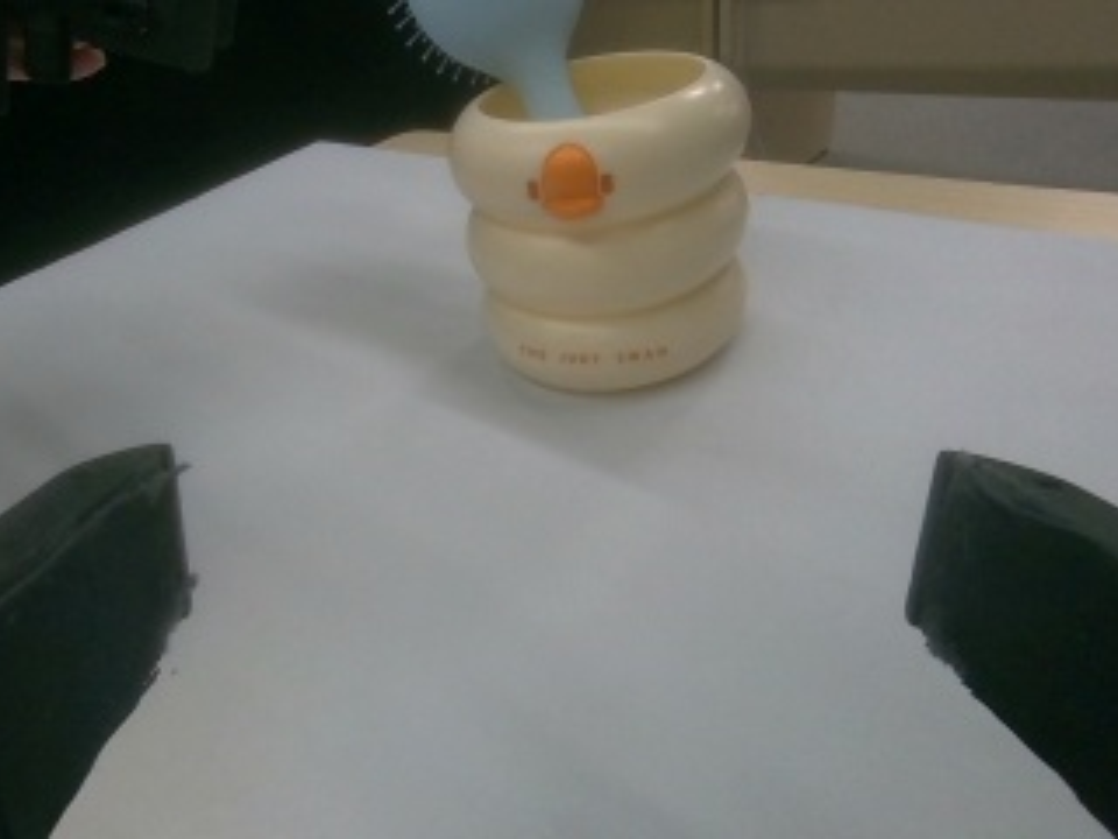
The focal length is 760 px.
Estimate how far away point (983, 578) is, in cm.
7.9
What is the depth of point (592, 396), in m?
0.286
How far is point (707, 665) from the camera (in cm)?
18.7
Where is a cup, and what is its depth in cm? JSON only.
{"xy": [602, 225], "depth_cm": 23.9}
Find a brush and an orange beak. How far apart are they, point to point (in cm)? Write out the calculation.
Brush: pixel (515, 43), depth ≈ 25.3 cm
Orange beak: pixel (567, 176), depth ≈ 22.7 cm
Difference across the image ≈ 5.5 cm
Depth difference = 25.3 - 22.7 = 2.6 cm
Total distance = √(difference across the image² + depth difference²) = √(5.5² + 2.6²) = 6.1 cm
